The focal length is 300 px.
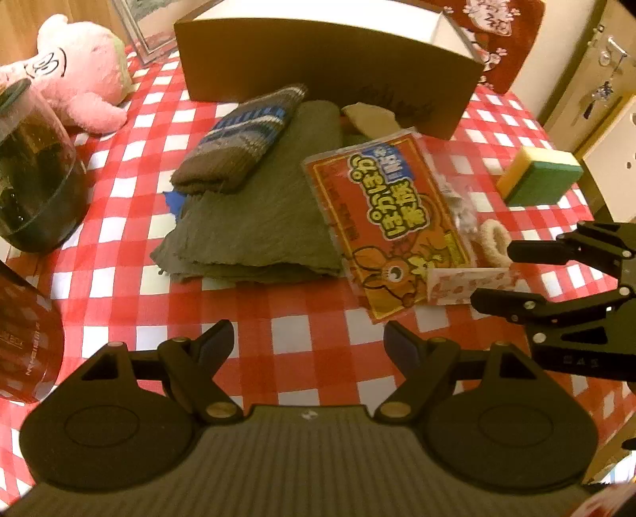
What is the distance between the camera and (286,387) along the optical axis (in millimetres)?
192

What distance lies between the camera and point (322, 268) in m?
0.22

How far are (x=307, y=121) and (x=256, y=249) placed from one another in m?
0.14

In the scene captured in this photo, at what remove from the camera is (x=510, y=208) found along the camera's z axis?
0.29 metres

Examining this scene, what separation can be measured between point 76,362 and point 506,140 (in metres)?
0.58

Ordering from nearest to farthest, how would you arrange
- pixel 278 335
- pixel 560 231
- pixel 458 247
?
pixel 278 335, pixel 458 247, pixel 560 231

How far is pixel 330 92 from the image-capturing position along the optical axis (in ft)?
1.00

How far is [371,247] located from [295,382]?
0.12 metres

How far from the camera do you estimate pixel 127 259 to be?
0.23 m

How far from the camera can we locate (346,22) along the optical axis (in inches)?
15.78

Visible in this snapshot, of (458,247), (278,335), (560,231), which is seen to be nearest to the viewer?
(278,335)

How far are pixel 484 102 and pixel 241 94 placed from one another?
15.42 inches

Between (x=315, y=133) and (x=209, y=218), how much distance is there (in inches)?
4.85

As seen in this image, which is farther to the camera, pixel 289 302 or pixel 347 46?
pixel 347 46

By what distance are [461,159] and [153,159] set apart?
0.36 metres

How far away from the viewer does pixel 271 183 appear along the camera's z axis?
23.7 cm

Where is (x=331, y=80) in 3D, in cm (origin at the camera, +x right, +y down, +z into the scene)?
(2.4, -19.2, 28.9)

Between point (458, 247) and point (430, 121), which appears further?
point (430, 121)

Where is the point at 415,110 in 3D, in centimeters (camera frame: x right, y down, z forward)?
(12.4, -16.5, 30.1)

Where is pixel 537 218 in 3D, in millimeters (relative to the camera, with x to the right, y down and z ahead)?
(279, -43, 282)

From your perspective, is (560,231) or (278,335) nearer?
(278,335)

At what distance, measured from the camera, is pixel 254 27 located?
0.24m

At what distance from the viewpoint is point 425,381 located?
2.81 inches
